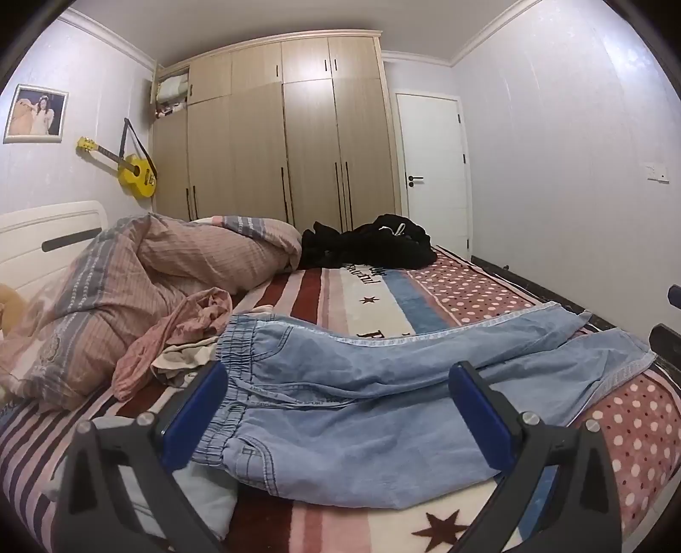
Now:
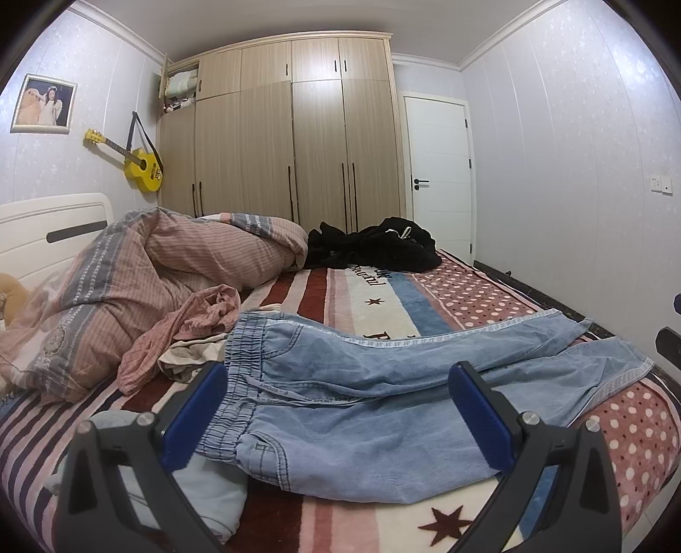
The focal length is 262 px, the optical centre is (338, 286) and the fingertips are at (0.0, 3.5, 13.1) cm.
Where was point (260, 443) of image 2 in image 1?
[247, 447]
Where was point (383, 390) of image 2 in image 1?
[376, 390]
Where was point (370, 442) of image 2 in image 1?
[361, 445]
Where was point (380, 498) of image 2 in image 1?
[372, 503]
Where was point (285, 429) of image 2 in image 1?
[275, 432]
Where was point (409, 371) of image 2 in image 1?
[402, 370]
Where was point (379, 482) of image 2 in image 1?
[371, 486]
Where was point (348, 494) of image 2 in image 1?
[339, 499]
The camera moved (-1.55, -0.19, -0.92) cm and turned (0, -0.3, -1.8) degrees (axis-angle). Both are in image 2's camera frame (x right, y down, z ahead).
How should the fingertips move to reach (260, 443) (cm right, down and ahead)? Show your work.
Same point in image 1: (247, 447)
Lens distortion: too large to triangulate
Depth by eye ≈ 22.8 cm
Right of the camera ≈ -8.2 cm
Down from the camera ≈ 16.3 cm
Offset = (right, down, depth) - fingertips = (-8.2, 16.3, 22.8) - (0.0, 3.5, 13.1) = (-8.2, 12.8, 9.7) cm
Between the fingers? no
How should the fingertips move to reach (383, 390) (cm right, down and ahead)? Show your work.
Same point in image 1: (376, 390)
Lens distortion: too large to triangulate
Depth by eye ≈ 34.0 cm
Right of the camera ≈ 6.2 cm
Down from the camera ≈ 14.4 cm
Offset = (right, down, depth) - fingertips = (6.2, 14.4, 34.0) - (0.0, 3.5, 13.1) = (6.2, 10.9, 20.9) cm
Between the fingers? no
